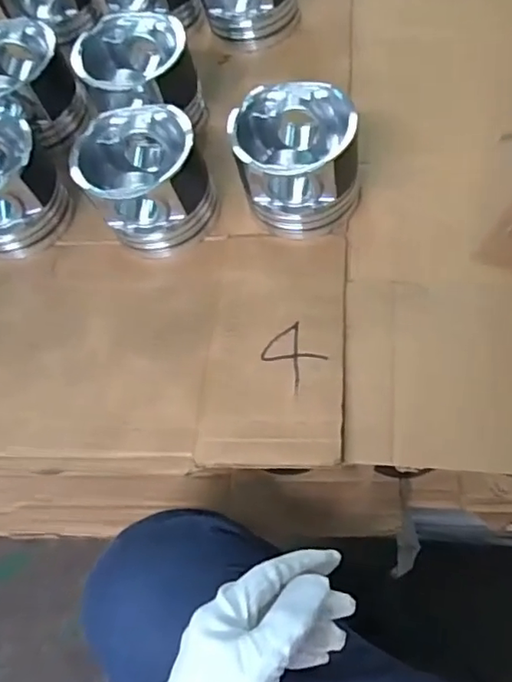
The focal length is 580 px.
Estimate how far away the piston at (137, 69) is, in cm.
62.0
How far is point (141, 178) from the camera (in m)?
0.52
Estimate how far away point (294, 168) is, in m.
0.51
